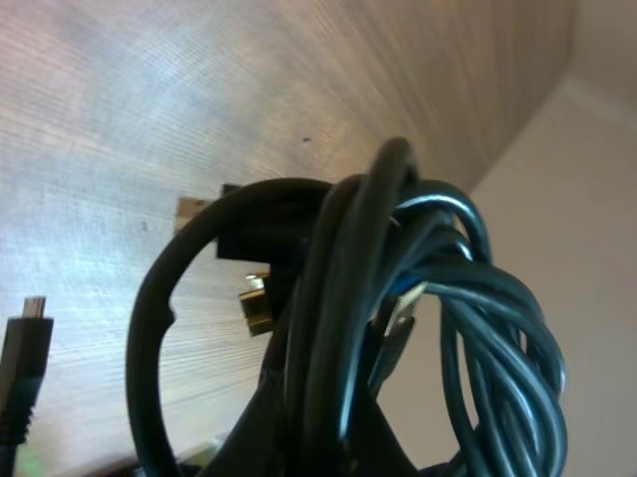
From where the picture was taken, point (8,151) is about 0.184 meters away.
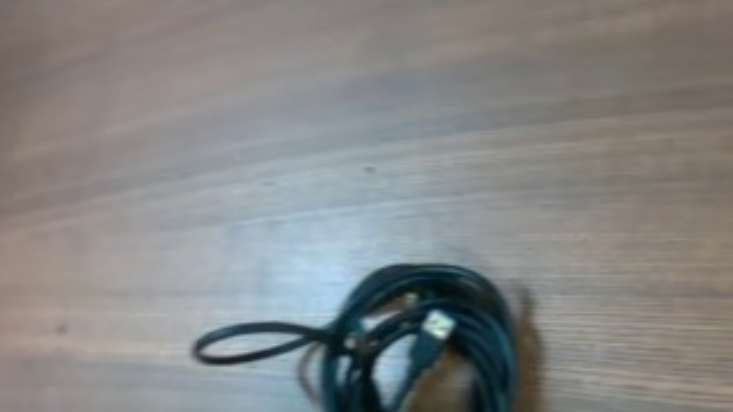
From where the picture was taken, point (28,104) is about 0.768 meters away.
